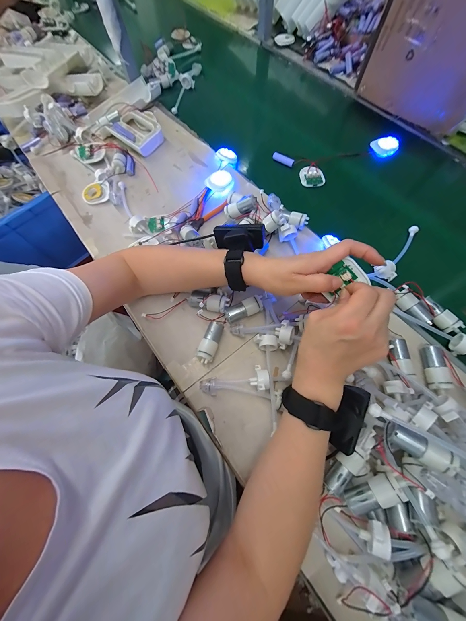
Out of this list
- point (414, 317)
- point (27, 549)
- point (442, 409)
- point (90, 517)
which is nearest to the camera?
point (27, 549)

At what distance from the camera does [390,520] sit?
25.3 centimetres

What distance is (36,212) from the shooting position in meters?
0.586

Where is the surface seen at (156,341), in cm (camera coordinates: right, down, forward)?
(-12.0, 4.9, 37.0)

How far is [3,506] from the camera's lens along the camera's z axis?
13.9 centimetres

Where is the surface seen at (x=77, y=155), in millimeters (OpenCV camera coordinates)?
(-347, -348, 525)

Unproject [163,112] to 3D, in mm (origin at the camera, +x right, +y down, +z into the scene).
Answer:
(-170, -487, 578)

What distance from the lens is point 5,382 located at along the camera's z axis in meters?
0.174

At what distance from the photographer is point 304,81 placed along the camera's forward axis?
0.741 m

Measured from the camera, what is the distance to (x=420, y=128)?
0.551m

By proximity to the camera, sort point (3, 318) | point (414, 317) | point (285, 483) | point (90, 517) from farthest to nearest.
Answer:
point (414, 317), point (285, 483), point (3, 318), point (90, 517)

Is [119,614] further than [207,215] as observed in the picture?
No

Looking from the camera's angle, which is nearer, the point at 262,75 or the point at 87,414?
the point at 87,414

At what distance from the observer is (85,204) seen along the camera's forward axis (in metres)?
0.479

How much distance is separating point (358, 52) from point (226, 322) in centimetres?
82.4

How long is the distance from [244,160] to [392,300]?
0.873 m

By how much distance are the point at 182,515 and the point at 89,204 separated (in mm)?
544

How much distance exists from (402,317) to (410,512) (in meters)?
0.250

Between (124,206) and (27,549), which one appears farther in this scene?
(124,206)

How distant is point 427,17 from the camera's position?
1.446 feet

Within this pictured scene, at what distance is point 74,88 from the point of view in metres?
0.588

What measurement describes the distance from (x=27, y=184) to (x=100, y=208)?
1.064ft

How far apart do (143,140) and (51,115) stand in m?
0.236
